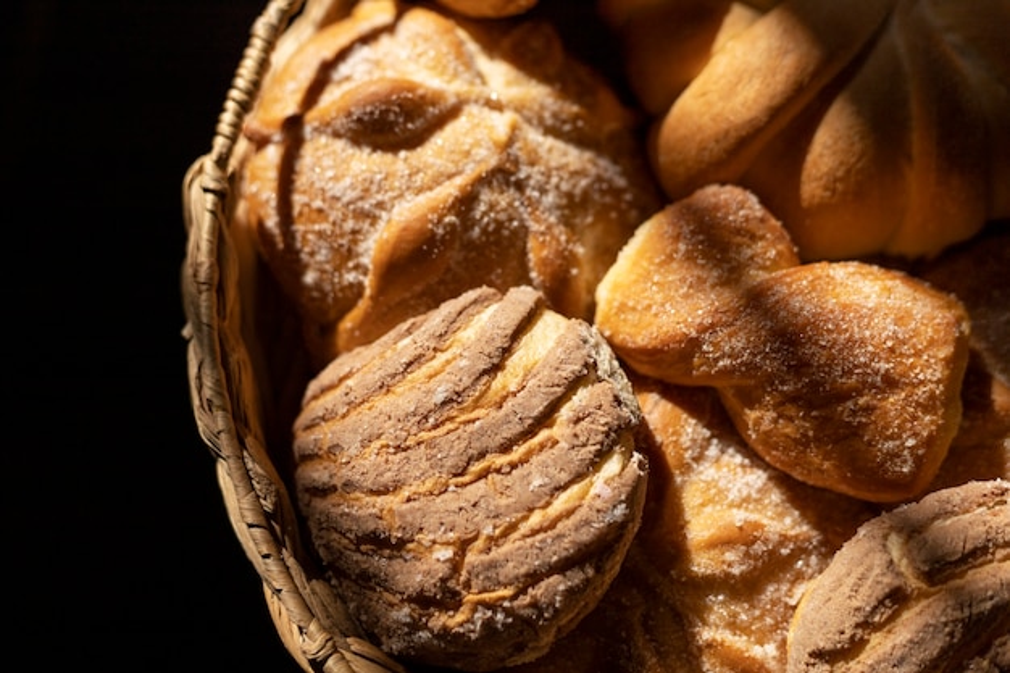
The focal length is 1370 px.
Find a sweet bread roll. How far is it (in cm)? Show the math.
Pixel: (792, 344)
Edges: (625, 247), (951, 434)
Apparent span = √((951 - 625)² + (434 - 247)²) = 376 px
Real span ≈ 11.5 cm
Depth = focal length · real span / apparent span = 1370 · 11.5 / 376 = 41.9 cm
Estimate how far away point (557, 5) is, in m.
0.50
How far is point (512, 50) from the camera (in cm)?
47.0
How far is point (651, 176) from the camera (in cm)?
48.6
